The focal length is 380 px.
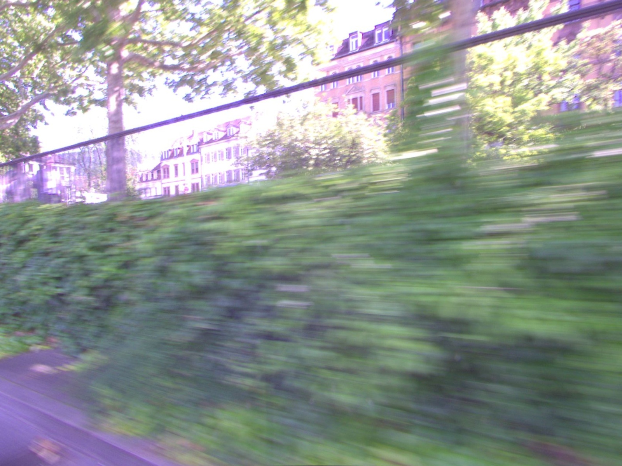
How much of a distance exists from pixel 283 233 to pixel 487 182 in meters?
1.32

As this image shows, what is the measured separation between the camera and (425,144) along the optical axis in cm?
270

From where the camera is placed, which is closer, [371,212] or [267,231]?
[371,212]

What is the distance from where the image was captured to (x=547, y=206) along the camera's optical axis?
209 centimetres

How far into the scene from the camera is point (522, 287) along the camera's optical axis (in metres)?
1.99

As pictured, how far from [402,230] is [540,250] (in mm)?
687

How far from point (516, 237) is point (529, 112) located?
3.02 feet

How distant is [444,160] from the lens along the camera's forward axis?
7.39ft

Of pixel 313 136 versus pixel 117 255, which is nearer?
pixel 313 136

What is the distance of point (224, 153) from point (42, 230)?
2.76 meters

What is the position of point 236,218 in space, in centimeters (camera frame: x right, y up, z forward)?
(-57, 11, 298)

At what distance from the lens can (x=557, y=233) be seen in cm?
206

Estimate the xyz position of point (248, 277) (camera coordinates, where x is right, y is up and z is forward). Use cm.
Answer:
(-45, -31, 275)

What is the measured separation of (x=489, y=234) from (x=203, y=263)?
209cm

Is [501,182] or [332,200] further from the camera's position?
[332,200]

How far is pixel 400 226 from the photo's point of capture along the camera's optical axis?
7.13 ft

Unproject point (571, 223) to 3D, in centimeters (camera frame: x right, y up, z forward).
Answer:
(137, 5, 199)

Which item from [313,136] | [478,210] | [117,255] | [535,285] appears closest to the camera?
[535,285]

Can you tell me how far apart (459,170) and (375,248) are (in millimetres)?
633

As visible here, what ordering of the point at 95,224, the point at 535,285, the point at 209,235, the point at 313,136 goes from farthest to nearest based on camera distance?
the point at 95,224 → the point at 313,136 → the point at 209,235 → the point at 535,285

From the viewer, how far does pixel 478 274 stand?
2059 millimetres

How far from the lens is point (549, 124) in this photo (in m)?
2.44

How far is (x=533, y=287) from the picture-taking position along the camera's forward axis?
2031 mm
